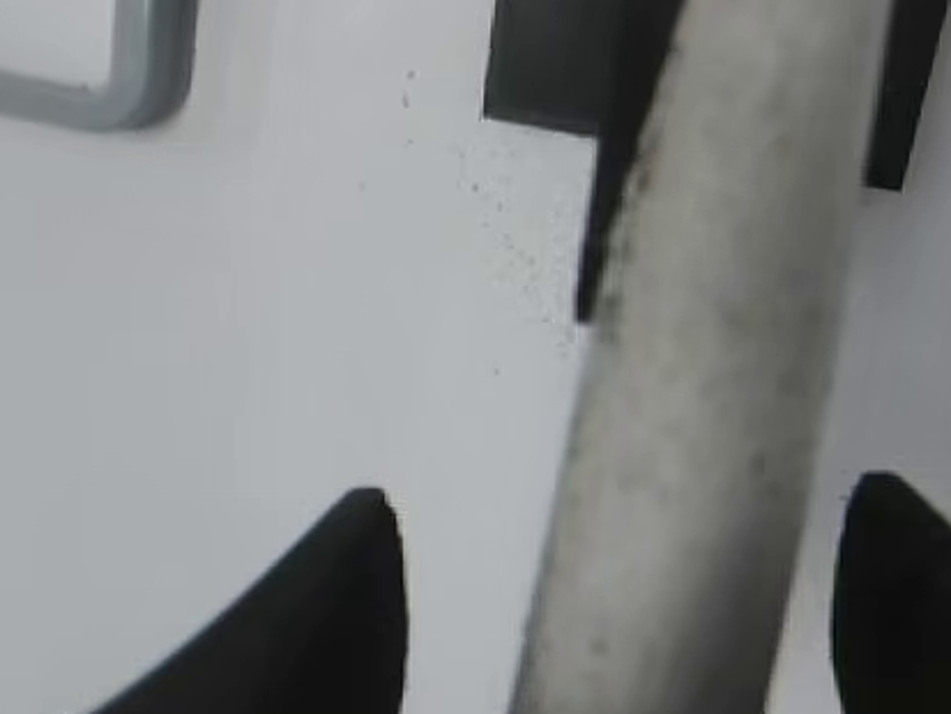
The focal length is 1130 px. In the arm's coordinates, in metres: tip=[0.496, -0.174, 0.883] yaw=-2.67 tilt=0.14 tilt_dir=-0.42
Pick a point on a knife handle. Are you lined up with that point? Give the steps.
Knife handle: at (698, 427)
Spot straight below the gripper: (621, 574)
Gap right in the picture ~ 0.008 m
Gap up in the picture ~ 0.034 m
Picture right, in the arm's axes = (cos(yaw), sin(yaw)) = (cos(-2.67), sin(-2.67)) = (-0.891, -0.454)
Picture up, in the arm's axes = (-sin(yaw), cos(yaw)) = (0.454, -0.891)
Move = gap right * picture right + gap up * picture up = 0.008 * (-0.891, -0.454) + 0.034 * (0.454, -0.891) = (0.008, -0.034) m
Goal = tip + move = (0.496, -0.174) + (0.008, -0.034) = (0.504, -0.208) m
Length of the move = sqrt(0.008**2 + (-0.034)**2) = 0.035 m
Lined up (within 0.02 m)? 0.035 >= 0.02, so no
